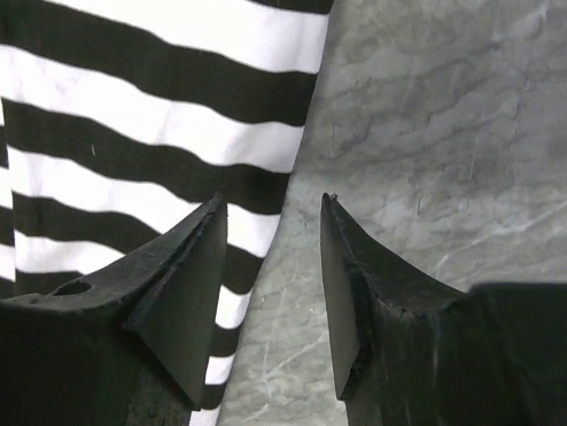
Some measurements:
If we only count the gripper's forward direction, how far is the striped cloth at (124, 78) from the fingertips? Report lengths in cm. Roughly 4 centimeters.
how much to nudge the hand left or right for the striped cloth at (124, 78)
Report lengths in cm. Something like 5 centimeters left.
